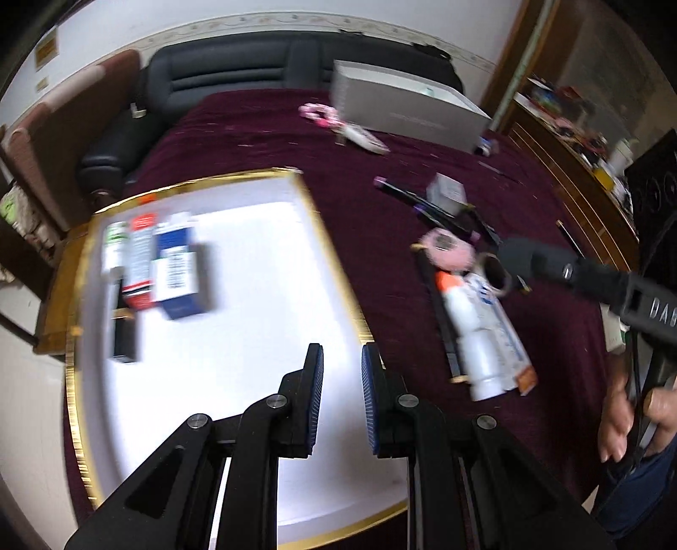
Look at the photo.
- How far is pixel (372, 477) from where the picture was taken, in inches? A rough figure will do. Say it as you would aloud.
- six inches
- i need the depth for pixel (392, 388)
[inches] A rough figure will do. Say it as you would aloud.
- three inches
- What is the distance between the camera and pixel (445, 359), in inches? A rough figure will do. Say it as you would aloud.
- nine inches
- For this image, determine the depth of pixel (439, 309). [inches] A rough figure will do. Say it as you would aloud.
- nine inches
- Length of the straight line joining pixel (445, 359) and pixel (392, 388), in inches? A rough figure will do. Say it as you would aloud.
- six inches
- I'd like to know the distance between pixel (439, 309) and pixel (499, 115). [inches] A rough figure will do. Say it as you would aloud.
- sixty-nine inches
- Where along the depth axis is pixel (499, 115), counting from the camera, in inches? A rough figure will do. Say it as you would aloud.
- forty-six inches
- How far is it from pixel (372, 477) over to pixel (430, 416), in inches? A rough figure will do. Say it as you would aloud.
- five inches
